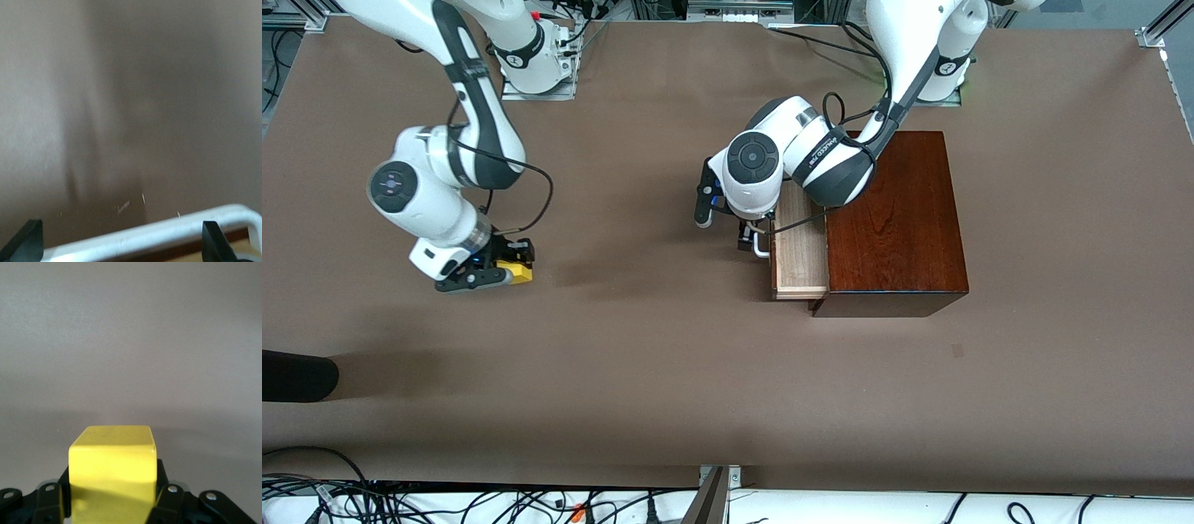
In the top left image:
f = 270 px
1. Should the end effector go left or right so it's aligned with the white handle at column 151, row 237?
right
